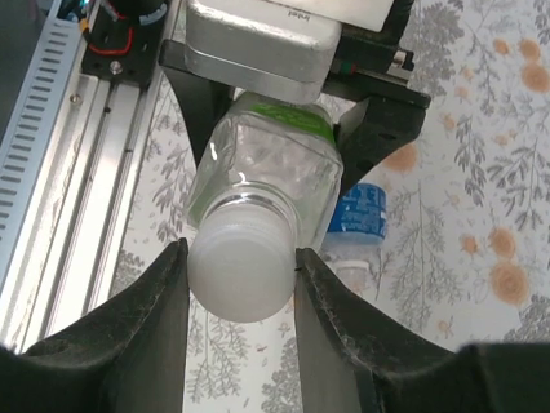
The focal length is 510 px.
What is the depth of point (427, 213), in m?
0.519
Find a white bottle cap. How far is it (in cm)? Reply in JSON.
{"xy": [240, 260], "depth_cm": 13.7}
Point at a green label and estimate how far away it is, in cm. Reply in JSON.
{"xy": [309, 123], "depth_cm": 18.7}
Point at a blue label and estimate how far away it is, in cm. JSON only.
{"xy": [360, 208], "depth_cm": 44.0}
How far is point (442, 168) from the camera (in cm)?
54.0
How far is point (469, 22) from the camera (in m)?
0.619
